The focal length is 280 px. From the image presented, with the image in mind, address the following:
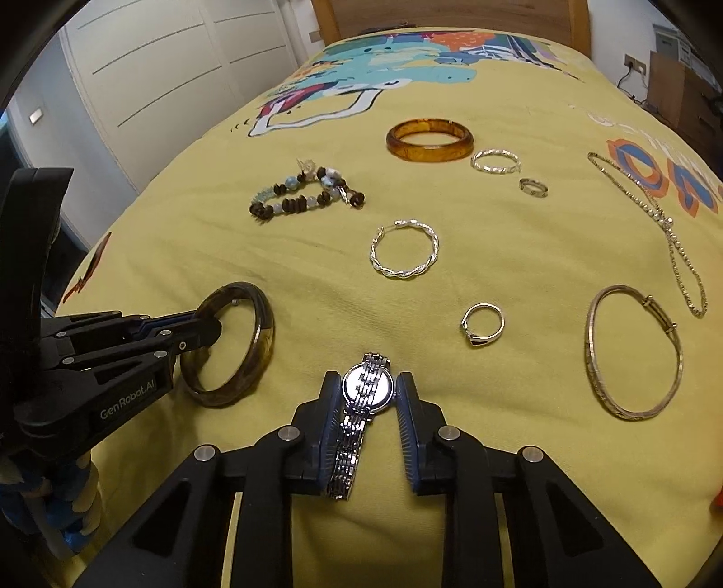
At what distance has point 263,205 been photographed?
20.7cm

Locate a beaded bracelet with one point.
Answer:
(302, 196)

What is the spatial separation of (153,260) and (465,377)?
299 millimetres

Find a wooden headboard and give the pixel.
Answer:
(443,17)

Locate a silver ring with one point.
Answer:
[482, 325]

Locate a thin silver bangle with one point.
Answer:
(633, 353)

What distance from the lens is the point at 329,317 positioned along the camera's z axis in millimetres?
136

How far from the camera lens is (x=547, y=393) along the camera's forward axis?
0.299 ft

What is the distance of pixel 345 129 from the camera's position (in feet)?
0.859

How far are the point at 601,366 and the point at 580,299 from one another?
0.035m

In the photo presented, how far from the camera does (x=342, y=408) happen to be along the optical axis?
0.346 ft

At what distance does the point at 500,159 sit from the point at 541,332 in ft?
0.480

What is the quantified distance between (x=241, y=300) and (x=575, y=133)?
13.61 inches

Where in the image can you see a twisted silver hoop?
[404, 249]

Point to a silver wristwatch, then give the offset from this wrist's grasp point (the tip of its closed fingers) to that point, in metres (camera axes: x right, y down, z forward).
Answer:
(365, 388), offset (-0.002, -0.005, -0.021)

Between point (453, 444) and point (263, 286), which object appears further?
point (263, 286)

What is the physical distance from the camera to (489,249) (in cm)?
13.5

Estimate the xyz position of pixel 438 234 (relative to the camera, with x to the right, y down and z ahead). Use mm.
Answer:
(39, -42, 149)

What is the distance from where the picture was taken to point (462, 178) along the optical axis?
17.1 centimetres

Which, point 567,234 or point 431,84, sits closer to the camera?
point 567,234

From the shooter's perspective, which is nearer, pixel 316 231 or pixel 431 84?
pixel 316 231

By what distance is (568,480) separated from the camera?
51mm

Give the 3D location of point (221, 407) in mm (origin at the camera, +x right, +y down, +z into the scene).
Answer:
(-75, 50, 123)
